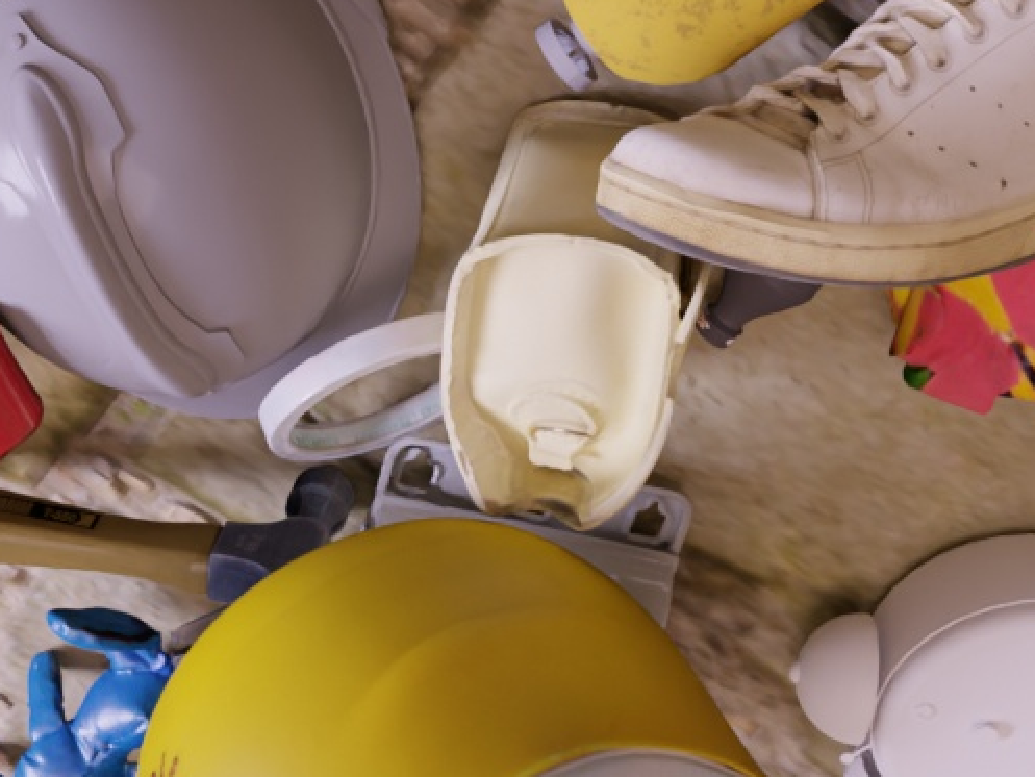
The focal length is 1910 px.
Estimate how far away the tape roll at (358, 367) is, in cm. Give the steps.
Endpoints: (259, 412), (440, 352)
Real size ≈ 7.0 cm
Size in pixels = √((440 - 259)² + (412 - 352)²) = 191 px
Distance from the camera = focal length · real size / size in pixels = 1910 · 7.0 / 191 = 70.0 cm
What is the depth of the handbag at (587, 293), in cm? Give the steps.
Endpoints: (625, 104), (506, 515)
Real size ≈ 14.6 cm
Size in pixels = √((625 - 506)² + (515 - 104)²) = 428 px
Distance from the camera = focal length · real size / size in pixels = 1910 · 14.6 / 428 = 65.2 cm
